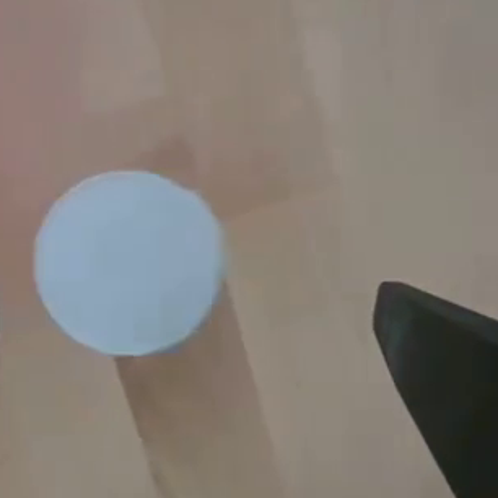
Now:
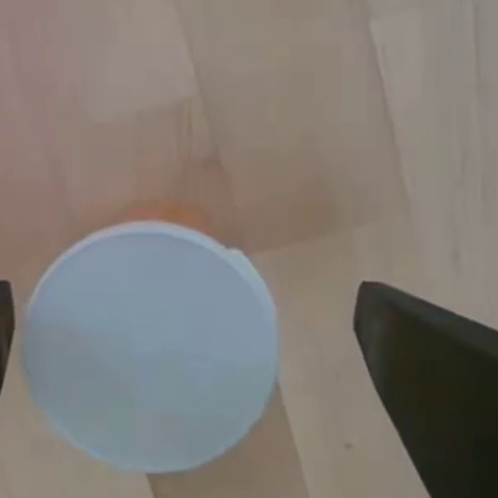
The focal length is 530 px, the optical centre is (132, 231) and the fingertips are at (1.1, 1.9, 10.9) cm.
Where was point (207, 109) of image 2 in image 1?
[173, 104]
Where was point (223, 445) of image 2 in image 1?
[180, 332]
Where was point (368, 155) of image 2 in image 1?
[300, 139]
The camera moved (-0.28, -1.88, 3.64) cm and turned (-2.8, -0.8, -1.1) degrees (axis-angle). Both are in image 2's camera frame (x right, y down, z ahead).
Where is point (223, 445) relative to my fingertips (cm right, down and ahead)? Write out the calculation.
Same point in image 1: (180, 332)
Lens distortion: small
Corrected for the turn = (180, 332) rotated by (2.8, 0.8, 1.1) degrees = (185, 306)
Parallax in y = 306 - 445 = -139 px
Pixels from centre = 306 - 231 = 75 px
Depth = (focal length · move down - pixels from centre · move ahead) / parallax = (530 · (-1.88) - 75 · 3.64) / (-139) = (-996.4 - 273) / (-139) = -1269.4 / (-139) = 9.1 cm
Right of the camera = (x - centre x) · depth / focal length = (223 - 132) · 9.1 / 530 = 1.6 cm
Down from the camera = (y - centre y) · depth / focal length = (445 - 231) · 9.1 / 530 = 3.7 cm
Offset = (right, down, depth) - fingertips = (1.6, 3.7, 9.1) - (1.1, 1.9, 10.9) = (0.5, 1.8, -1.8) cm
Would the fingertips close on that exact spot? maybe
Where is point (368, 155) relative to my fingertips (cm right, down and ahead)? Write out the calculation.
Same point in image 1: (300, 139)
Lens distortion: small
Corrected for the turn = (300, 139) rotated by (2.8, 0.8, 1.1) degrees = (312, 115)
Parallax in x = 312 - 368 = -56 px
Pixels from centre = 312 - 132 = 180 px
Depth = (focal length · move right - pixels from centre · move ahead) / parallax = (530 · (-0.28) - 180 · 3.64) / (-56) = (-148.4 - 655.2) / (-56) = -803.6 / (-56) = 14.3 cm
Right of the camera = (x - centre x) · depth / focal length = (368 - 132) · 14.3 / 530 = 6.4 cm
Down from the camera = (y - centre y) · depth / focal length = (155 - 231) · 14.3 / 530 = -2.1 cm
Offset = (right, down, depth) - fingertips = (6.4, -2.1, 14.3) - (1.1, 1.9, 10.9) = (5.3, -4.0, 3.4) cm
Would the fingertips close on that exact spot? no
